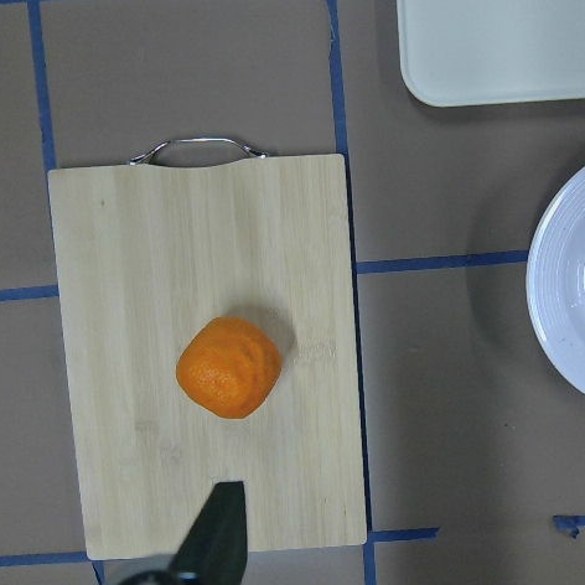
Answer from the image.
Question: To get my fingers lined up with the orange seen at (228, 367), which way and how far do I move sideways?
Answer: The left-right offset of the orange seen at (228, 367) with respect to the end effector is 11.9 centimetres to the left.

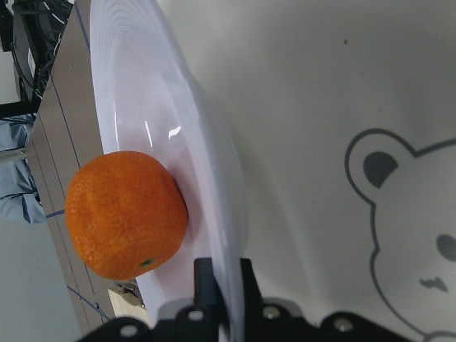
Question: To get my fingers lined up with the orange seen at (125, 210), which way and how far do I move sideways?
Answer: The left-right offset of the orange seen at (125, 210) with respect to the end effector is 4.2 centimetres to the left.

